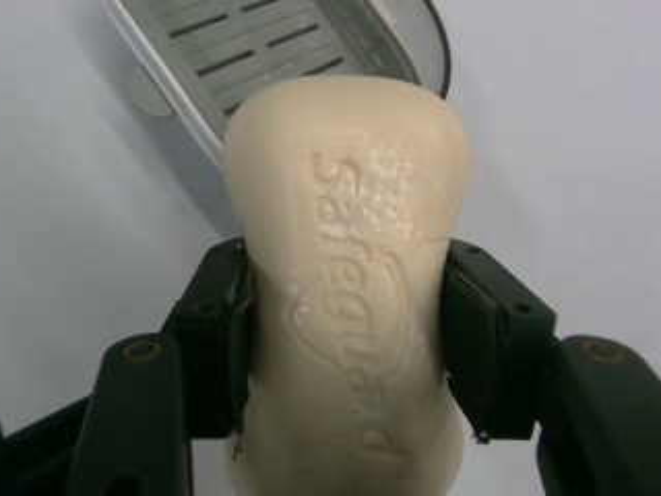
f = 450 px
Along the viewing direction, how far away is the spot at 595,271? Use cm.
About 21.5 cm from the camera.

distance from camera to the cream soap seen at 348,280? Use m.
0.082 m from the camera.

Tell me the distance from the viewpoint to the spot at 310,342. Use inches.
Maybe 3.2 in.

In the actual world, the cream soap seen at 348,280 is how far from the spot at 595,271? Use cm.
Straight line: 18.0 cm.

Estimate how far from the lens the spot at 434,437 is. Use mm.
Its depth is about 87 mm.

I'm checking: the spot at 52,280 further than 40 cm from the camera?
No

